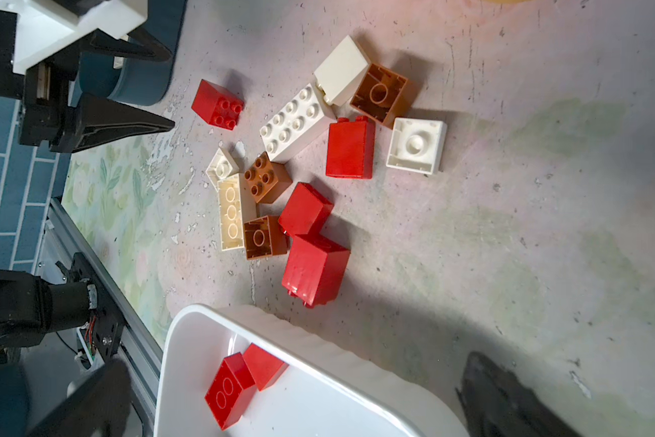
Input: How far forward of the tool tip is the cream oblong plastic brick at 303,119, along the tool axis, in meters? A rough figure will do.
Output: 0.21 meters
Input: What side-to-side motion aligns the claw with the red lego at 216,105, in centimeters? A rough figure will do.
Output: 7 centimeters to the left
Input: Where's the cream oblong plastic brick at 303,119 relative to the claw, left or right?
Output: right
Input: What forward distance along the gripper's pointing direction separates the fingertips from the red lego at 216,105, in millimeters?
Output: 262 millimeters
